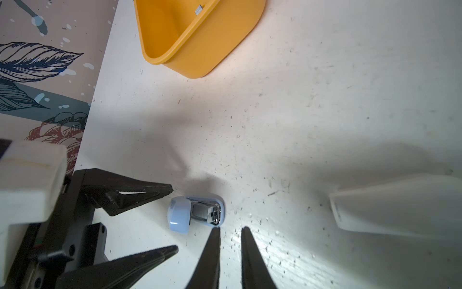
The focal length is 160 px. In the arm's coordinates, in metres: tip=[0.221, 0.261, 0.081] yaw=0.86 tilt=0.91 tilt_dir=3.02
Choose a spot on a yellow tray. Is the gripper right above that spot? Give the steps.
Yellow tray: pixel (186, 41)
Going straight down, the gripper lands at: (271, 216)
Gap right in the image ≈ -0.052 m
Gap up in the image ≈ 0.158 m
Image right, in the arm's axes = (cos(yaw), sin(yaw)) = (cos(0.86), sin(0.86)) = (0.652, 0.758)
Image up, in the arm's axes = (-sin(yaw), cos(yaw)) = (-0.758, 0.652)
Move = gap right × image right + gap up × image up = -0.052 × (0.652, 0.758) + 0.158 × (-0.758, 0.652) = (-0.154, 0.064) m
New position = tip + move = (0.221, 0.261) + (-0.154, 0.064) = (0.067, 0.325) m
Distance to move = √((-0.154)² + 0.064²) = 0.167 m
Lined up (within 0.02 m)? 0.167 ≥ 0.02, so no
